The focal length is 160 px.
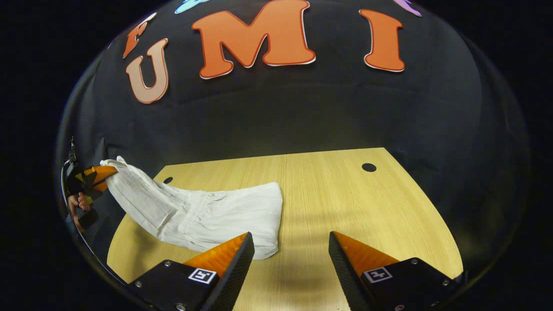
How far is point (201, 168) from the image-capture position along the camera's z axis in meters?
0.69

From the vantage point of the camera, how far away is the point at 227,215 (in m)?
0.37

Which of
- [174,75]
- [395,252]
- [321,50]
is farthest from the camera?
[174,75]

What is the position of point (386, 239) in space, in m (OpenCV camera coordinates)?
(0.242, 0.209, 0.248)

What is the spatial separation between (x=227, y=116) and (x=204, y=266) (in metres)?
0.55

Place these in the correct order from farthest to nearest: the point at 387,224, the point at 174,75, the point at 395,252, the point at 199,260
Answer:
1. the point at 174,75
2. the point at 387,224
3. the point at 395,252
4. the point at 199,260

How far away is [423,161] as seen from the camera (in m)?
0.49

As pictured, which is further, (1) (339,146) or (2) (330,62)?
(1) (339,146)

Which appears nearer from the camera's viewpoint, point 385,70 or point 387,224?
point 387,224

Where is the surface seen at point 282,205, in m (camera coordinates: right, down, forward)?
(0.015, 0.157, 0.425)

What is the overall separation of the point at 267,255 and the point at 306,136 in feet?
1.54

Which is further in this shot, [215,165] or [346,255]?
[215,165]

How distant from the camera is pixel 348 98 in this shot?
466 mm

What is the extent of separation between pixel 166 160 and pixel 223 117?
471mm

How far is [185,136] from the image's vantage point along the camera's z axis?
62.0cm

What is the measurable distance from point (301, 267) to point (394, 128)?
2.068 ft

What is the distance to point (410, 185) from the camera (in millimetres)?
370

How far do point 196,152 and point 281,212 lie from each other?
522 millimetres

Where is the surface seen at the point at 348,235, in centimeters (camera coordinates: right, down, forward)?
(16.1, 20.2, 29.3)

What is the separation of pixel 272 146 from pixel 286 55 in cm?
38.8

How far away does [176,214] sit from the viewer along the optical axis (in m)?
0.40

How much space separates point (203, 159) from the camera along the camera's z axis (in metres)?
0.71

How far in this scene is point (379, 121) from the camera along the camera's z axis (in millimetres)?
504
